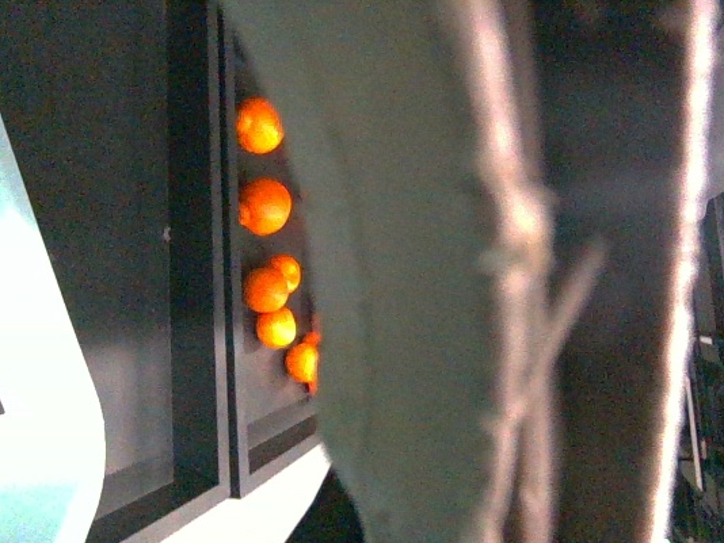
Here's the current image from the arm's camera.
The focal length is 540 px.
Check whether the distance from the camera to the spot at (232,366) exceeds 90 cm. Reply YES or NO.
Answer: NO.
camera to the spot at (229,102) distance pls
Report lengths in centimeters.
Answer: About 70.2 cm.
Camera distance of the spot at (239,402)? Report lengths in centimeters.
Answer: About 66.9 cm.
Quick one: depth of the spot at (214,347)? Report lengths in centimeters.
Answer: About 64.7 cm.
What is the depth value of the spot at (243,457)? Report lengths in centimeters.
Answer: About 67.2 cm.
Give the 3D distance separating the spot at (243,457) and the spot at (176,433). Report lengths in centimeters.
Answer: About 8.6 cm.
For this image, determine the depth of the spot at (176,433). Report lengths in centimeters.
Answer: About 64.6 cm.
